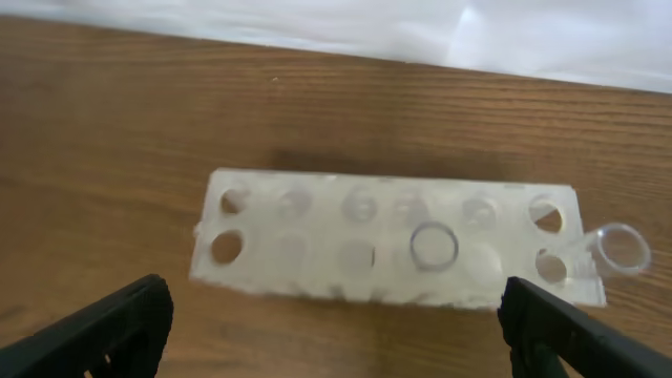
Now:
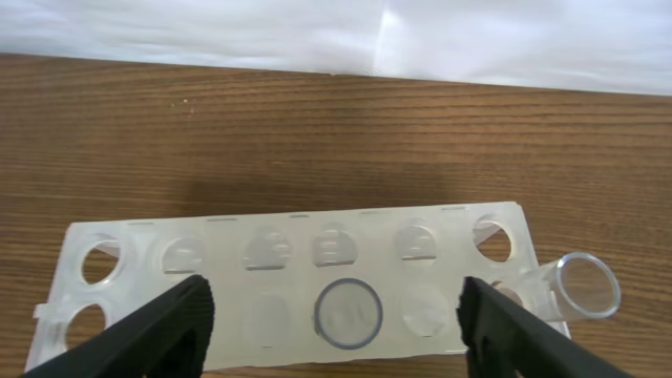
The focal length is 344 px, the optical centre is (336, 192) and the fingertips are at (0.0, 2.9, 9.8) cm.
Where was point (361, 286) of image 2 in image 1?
[443, 230]
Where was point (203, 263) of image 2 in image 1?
[310, 209]
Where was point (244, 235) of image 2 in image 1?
[342, 191]
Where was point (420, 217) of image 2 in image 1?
[485, 191]
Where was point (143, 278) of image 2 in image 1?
[266, 215]
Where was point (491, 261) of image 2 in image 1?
[543, 232]
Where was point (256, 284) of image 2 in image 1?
[350, 229]
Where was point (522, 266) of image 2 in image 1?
[569, 237]
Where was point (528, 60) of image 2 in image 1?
[602, 59]
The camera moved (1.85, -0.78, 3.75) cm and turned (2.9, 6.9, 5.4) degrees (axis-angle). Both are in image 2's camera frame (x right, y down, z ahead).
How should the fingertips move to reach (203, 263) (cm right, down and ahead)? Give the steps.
In image 1: (310, 209)
Lens distortion: small
With the camera's turn undone = (310, 209) rotated by (-2.9, -6.9, -5.4) degrees = (270, 231)
Shift in x = 270 - 203 = 67 px
Pixels from centre = 270 - 336 = -66 px
Depth = (focal length * move right - pixels from centre * move ahead) / shift = (344 * 1.85 - (-66) * 3.75) / 67 = (636.4 - (-247.5)) / 67 = 883.9 / 67 = 13.2 cm
Right of the camera = (x - centre x) * depth / focal length = (203 - 336) * 13.2 / 344 = -5.1 cm
Down from the camera = (y - centre y) * depth / focal length = (263 - 192) * 13.2 / 344 = 2.7 cm
From the fingertips = (right, down, depth) - fingertips = (-5.1, 2.7, 13.2) - (0.0, 2.9, 9.8) = (-5.1, -0.2, 3.4) cm
If I closed now, would that point be between the fingertips? no
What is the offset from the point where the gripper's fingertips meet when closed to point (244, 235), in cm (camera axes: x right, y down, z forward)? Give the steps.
In image 1: (342, 191)
Lens distortion: small
With the camera's turn undone = (342, 191) rotated by (-2.9, -6.9, -5.4) degrees = (301, 210)
Shift in x = 301 - 244 = 57 px
Pixels from centre = 301 - 336 = -35 px
Depth = (focal length * move right - pixels from centre * move ahead) / shift = (344 * 1.85 - (-35) * 3.75) / 57 = (636.4 - (-131.25)) / 57 = 767.65 / 57 = 13.5 cm
Right of the camera = (x - centre x) * depth / focal length = (244 - 336) * 13.5 / 344 = -3.6 cm
Down from the camera = (y - centre y) * depth / focal length = (235 - 192) * 13.5 / 344 = 1.7 cm
From the fingertips = (right, down, depth) - fingertips = (-3.6, 1.7, 13.5) - (0.0, 2.9, 9.8) = (-3.6, -1.2, 3.7) cm
If I closed now, would that point be between the fingertips? no
